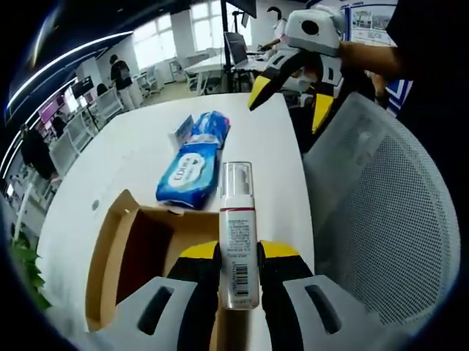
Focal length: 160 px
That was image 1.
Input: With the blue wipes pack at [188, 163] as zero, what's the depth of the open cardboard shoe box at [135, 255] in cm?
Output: -16.9
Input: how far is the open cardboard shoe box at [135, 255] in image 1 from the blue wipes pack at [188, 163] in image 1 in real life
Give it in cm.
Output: 23.3
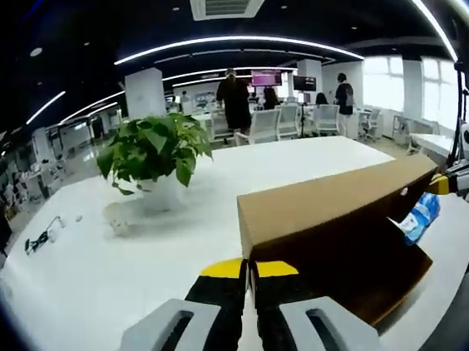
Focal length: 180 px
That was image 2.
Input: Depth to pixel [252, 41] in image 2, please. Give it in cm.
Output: 394.0
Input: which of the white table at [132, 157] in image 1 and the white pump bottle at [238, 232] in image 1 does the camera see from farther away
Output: white table
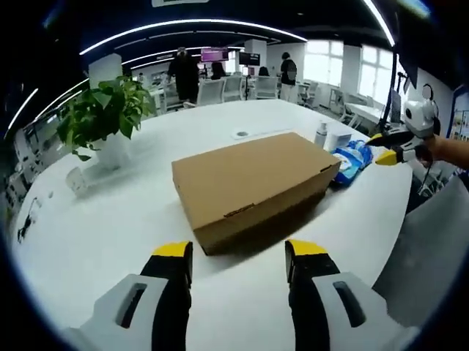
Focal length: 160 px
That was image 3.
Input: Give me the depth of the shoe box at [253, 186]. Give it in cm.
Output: 21.4
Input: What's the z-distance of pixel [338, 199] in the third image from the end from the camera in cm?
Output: 23.7
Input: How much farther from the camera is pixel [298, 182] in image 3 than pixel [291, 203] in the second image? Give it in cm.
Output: 10.3
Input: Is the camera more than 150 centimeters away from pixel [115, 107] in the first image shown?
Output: Yes.
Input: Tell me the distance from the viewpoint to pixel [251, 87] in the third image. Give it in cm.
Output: 357.5
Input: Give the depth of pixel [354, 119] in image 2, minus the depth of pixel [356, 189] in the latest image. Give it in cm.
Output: 281.9
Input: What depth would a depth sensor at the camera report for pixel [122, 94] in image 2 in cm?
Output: 446.8
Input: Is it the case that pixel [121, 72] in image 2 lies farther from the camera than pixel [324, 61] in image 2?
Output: No.
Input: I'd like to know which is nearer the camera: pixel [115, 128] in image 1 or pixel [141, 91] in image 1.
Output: pixel [115, 128] in image 1
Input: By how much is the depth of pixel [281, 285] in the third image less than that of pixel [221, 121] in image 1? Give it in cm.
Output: 26.7
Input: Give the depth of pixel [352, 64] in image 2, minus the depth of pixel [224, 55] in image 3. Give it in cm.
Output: 140.6
